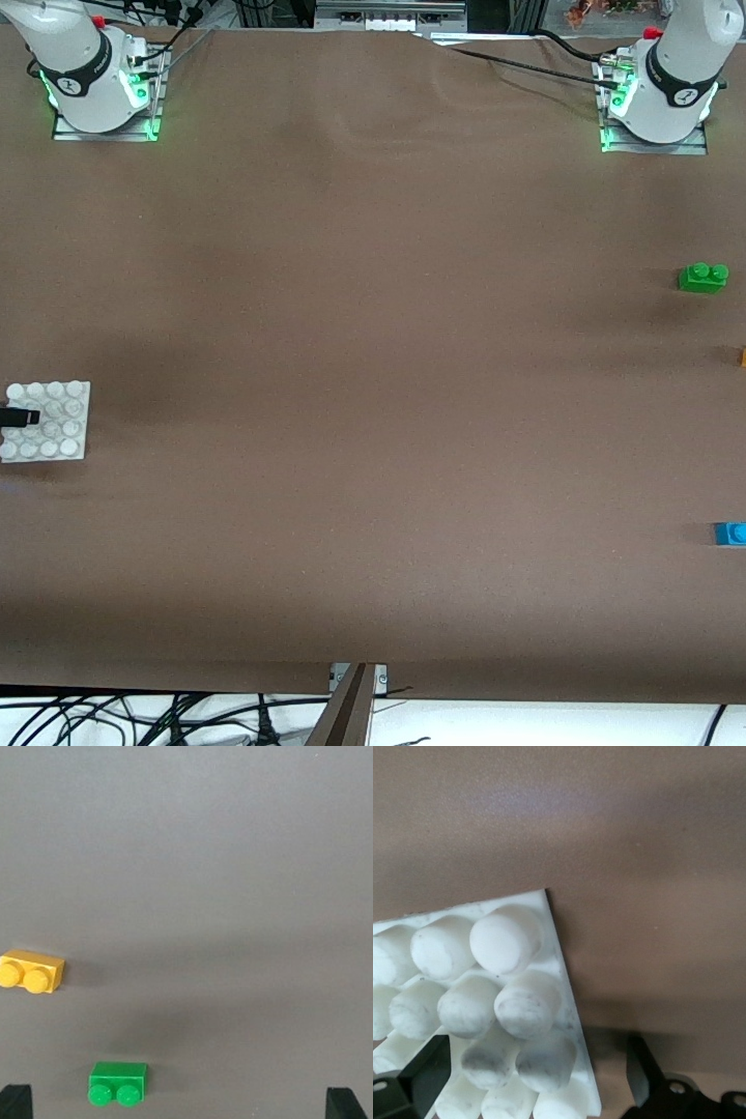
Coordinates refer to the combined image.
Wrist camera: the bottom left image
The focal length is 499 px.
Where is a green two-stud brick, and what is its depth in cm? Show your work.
Position in the image: (117, 1083)
Edge pixels: (89, 1082), (147, 1085)
Span in the image = √((147 - 89)² + (1085 - 1082)²) = 58 px
Physical span ≈ 6.6 cm
Depth = focal length · physical span / span in the image = 499 · 6.6 / 58 = 56.8 cm
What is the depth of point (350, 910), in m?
0.59
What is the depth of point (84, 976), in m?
0.59
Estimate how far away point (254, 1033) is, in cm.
60.8
